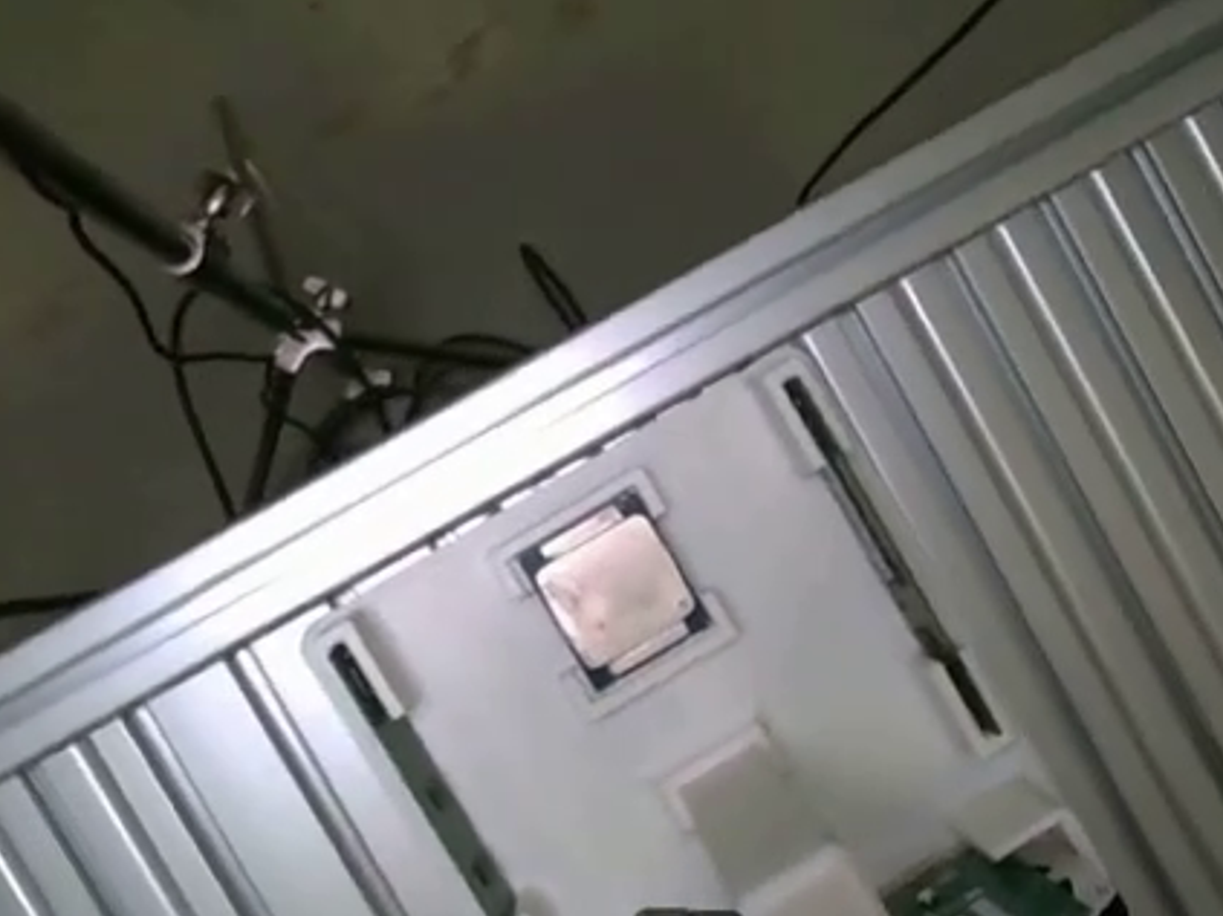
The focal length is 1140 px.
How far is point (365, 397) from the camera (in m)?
1.099
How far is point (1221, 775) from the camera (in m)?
0.405
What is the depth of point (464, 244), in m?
1.235
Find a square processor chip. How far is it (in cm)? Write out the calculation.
Location: (605, 576)
Edge pixels: (576, 523), (655, 657)
Span in the image = sqrt((655 - 576)^2 + (657 - 523)^2) = 156 px
Real span: about 5.1 cm
Distance from the camera = focal length * real span / span in the image = 1140 * 5.1 / 156 = 37.3 cm
